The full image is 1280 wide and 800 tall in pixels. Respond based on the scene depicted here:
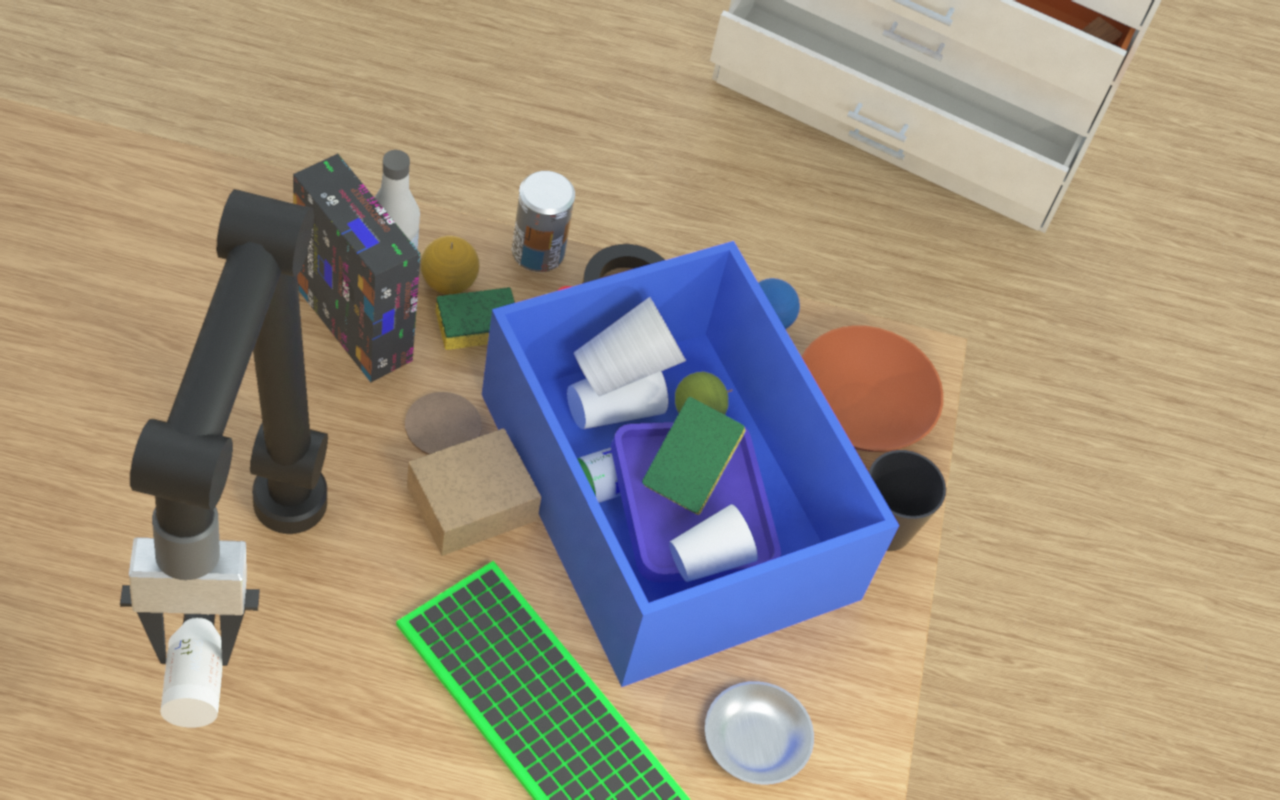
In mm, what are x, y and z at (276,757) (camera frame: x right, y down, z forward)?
(-373, 367, 2004)

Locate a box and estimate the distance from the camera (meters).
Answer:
(358, 268), 2.129 meters

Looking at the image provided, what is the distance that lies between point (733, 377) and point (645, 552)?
1.032 feet

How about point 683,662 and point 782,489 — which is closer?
point 683,662

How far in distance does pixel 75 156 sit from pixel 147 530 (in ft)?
1.76

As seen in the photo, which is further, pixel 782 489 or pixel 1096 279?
pixel 1096 279

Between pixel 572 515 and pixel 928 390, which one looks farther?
pixel 928 390

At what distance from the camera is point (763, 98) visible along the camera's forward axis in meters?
3.48

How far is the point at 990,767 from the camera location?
2.84m

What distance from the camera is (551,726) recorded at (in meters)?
2.05

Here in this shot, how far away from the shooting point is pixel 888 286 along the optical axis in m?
3.31

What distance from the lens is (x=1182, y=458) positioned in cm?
319.7

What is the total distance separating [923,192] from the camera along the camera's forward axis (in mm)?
3438

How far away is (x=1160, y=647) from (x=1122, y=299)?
2.190 feet

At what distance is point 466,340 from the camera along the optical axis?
230.2cm

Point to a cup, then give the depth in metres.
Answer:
(629, 350), 2.167 metres

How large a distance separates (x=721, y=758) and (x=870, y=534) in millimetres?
283

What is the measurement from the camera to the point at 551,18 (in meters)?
3.55

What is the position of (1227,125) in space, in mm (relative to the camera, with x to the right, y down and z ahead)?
(1094, -511, 3634)
